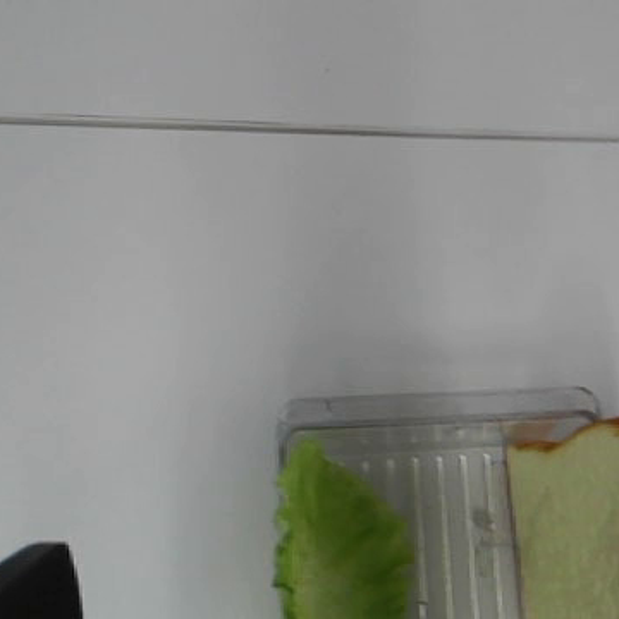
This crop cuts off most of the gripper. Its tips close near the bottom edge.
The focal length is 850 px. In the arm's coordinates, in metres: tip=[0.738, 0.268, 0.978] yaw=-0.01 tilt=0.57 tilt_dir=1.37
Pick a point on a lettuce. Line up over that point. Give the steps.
Lettuce: at (344, 551)
Where the gripper would land: (313, 558)
Offset right in the picture ~ 0.013 m
Offset up in the picture ~ 0.003 m
Picture right, in the arm's axes = (cos(yaw), sin(yaw)) = (cos(-0.01), sin(-0.01)) = (1.000, -0.010)
Picture up, in the arm's axes = (-sin(yaw), cos(yaw)) = (0.010, 1.000)
Move = offset right * picture right + offset up * picture up = 0.013 * (1.000, -0.010) + 0.003 * (0.010, 1.000) = (0.013, 0.003) m
New position = tip + move = (0.738, 0.268) + (0.013, 0.003) = (0.751, 0.271) m
Length of the move = sqrt(0.013**2 + 0.003**2) = 0.013 m
Lined up before the move (within 0.02 m)? 0.013 < 0.02, so yes
